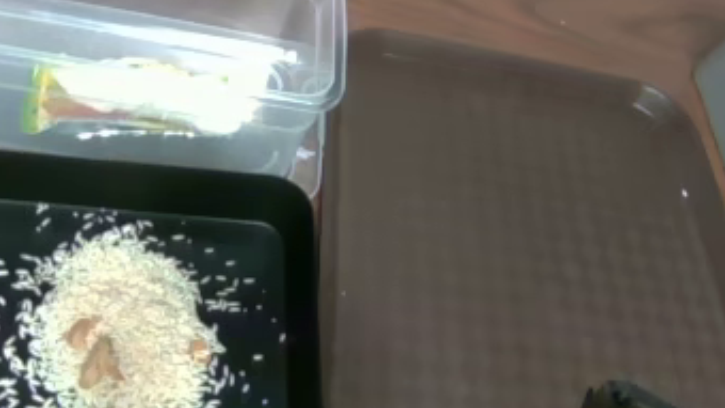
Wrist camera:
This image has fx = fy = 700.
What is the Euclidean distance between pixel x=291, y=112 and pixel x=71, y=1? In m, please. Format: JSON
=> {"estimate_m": 0.202}
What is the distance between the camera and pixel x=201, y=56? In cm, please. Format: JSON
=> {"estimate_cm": 48.6}
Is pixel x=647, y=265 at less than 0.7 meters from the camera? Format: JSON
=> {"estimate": true}
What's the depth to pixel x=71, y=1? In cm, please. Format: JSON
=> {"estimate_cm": 45.5}
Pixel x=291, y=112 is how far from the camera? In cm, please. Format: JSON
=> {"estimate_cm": 37.7}
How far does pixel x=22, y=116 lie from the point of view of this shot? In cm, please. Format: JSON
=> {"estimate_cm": 38.2}
